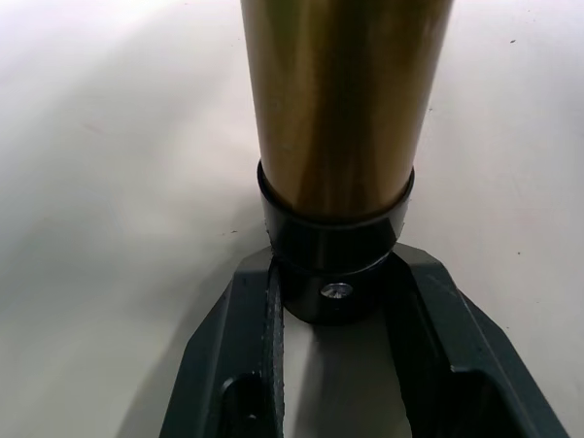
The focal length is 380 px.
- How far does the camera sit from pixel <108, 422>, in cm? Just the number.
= 8.4
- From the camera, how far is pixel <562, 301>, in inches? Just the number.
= 3.8
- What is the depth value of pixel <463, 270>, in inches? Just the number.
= 4.1
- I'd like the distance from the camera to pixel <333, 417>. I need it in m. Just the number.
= 0.083
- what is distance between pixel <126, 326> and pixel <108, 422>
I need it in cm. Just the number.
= 2.2
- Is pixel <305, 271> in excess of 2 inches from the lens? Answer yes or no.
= yes
